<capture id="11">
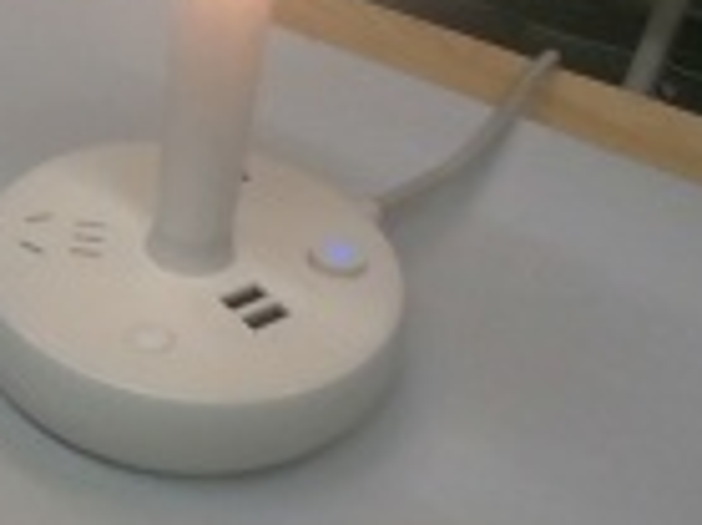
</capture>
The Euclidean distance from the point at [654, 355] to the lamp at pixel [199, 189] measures 15.3 centimetres.
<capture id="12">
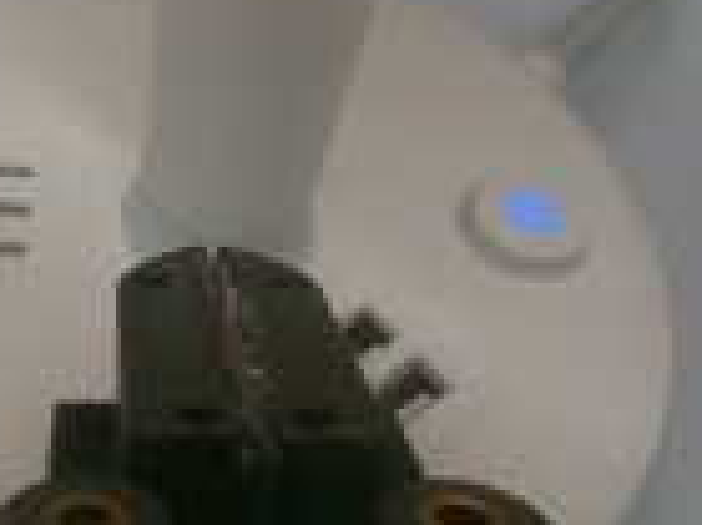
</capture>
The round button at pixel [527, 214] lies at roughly 15.0 centimetres from the camera.
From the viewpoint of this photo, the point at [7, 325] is 12.4 centimetres away.
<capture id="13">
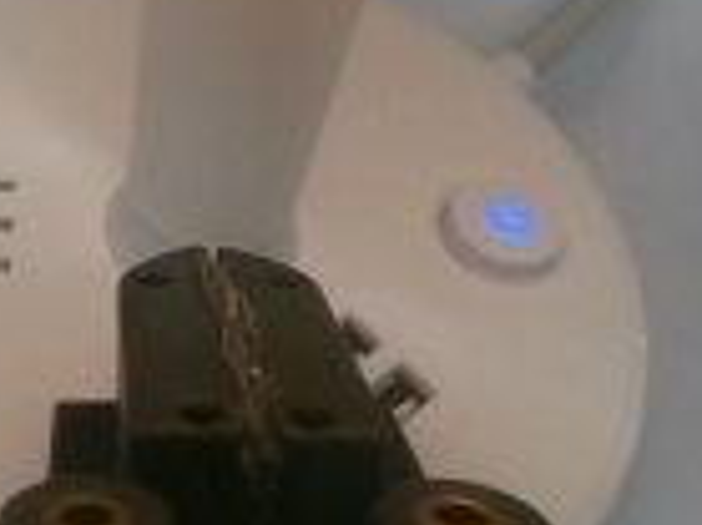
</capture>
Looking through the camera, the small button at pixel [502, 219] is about 15.2 centimetres away.
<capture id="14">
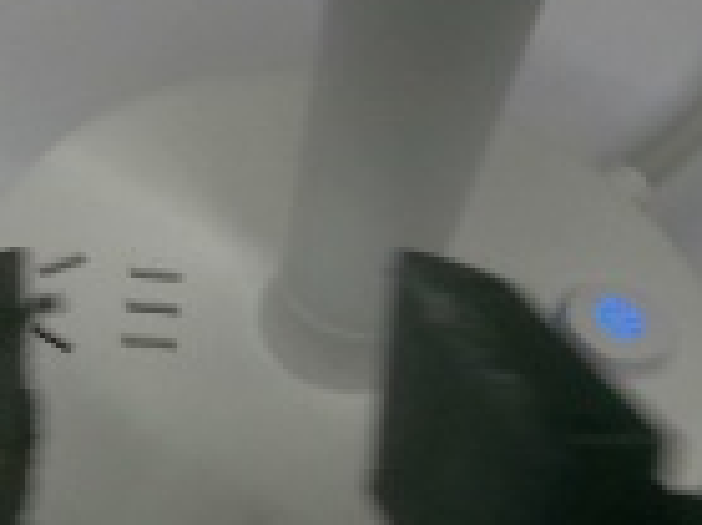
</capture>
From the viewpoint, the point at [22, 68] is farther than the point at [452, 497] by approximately 14.5 centimetres.
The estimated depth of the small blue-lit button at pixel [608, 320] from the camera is 17.4 centimetres.
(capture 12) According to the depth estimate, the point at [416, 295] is 14.1 centimetres from the camera.
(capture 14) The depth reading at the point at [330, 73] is 12.8 centimetres.
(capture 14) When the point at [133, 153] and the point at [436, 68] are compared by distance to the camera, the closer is the point at [436, 68].
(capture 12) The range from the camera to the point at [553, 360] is 14.0 centimetres.
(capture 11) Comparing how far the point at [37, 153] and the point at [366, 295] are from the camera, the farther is the point at [37, 153].
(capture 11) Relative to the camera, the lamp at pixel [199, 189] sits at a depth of 27.3 centimetres.
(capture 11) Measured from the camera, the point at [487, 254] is 37.6 centimetres away.
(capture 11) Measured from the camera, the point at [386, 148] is 41.9 centimetres away.
